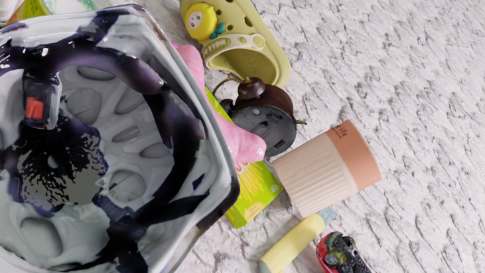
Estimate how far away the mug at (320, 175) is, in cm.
74.5
